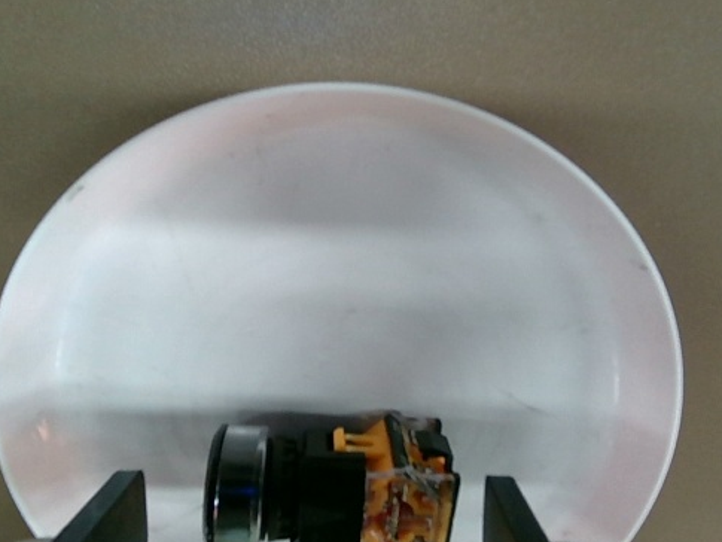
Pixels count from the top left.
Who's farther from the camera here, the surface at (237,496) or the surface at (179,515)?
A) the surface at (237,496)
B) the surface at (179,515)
B

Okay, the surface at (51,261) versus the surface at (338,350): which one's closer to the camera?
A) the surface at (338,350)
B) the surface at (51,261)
B

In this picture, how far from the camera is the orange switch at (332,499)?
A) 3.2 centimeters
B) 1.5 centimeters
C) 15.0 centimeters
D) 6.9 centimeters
C

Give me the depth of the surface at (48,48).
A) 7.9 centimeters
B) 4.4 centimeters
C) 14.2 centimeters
C

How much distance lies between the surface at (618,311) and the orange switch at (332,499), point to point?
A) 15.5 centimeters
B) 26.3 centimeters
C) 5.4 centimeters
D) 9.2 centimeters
D

